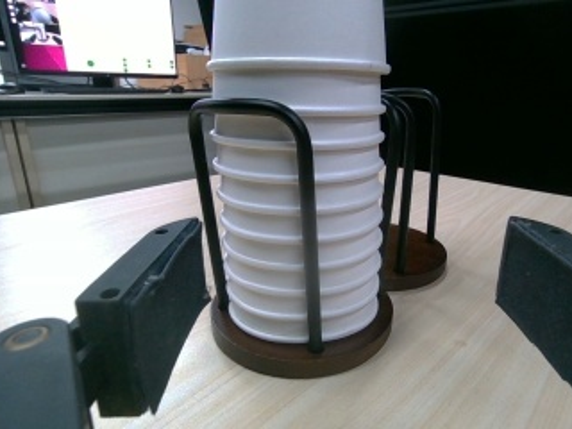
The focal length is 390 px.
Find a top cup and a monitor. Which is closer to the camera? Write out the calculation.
Top cup: at (263, 29), depth ≈ 15.2 cm
Monitor: at (99, 40), depth ≈ 144.5 cm
Comparison: 15.2 < 144.5
Answer: top cup
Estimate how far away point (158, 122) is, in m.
1.514
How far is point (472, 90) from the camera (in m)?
0.785
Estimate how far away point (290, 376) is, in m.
0.184
